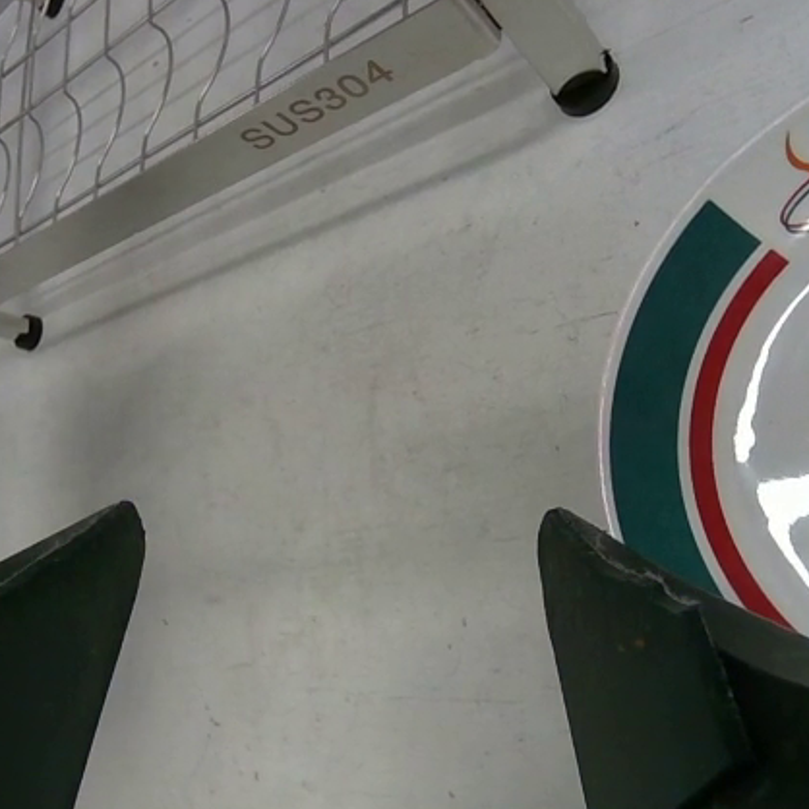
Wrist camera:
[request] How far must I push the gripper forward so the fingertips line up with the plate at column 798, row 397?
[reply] about 6.0 centimetres
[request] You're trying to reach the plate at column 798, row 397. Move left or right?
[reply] right
